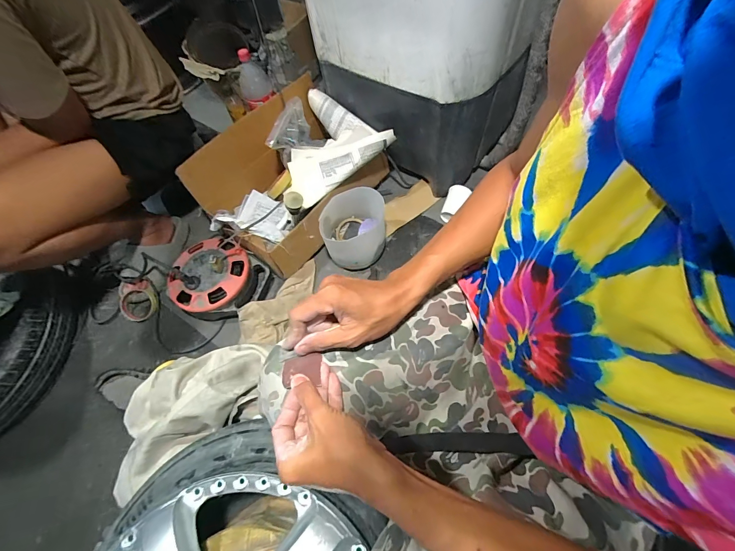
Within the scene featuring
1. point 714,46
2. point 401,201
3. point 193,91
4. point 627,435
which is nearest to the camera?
point 714,46

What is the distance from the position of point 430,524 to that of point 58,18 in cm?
89.1

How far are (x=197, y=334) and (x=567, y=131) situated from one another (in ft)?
2.934

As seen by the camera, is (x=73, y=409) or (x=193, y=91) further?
(x=193, y=91)

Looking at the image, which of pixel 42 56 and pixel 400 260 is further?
pixel 400 260

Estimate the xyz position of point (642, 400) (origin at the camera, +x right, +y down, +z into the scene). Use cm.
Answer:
(16.0, 7.3, 19.7)

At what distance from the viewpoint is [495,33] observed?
628 mm

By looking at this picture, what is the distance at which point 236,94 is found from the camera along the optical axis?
1.128m

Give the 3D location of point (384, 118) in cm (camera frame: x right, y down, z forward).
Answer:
(4.8, -43.7, 93.7)

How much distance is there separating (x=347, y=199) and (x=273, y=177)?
304 mm

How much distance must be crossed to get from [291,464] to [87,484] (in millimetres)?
702

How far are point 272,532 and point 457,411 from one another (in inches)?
12.73

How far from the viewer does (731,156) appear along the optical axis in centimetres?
12.9

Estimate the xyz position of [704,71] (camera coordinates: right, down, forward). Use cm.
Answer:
(13.0, -7.9, 13.0)

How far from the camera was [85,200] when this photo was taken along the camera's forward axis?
69.2 cm

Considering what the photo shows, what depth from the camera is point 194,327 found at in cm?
87.4

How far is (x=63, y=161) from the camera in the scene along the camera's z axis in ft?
2.114

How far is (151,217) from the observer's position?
3.045ft

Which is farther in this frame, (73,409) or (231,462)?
(73,409)

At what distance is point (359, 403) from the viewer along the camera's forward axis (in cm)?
39.0

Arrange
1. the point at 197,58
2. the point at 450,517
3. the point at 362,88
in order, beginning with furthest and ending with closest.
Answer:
1. the point at 197,58
2. the point at 362,88
3. the point at 450,517

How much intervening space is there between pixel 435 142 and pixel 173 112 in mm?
623

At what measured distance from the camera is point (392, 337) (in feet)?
1.330
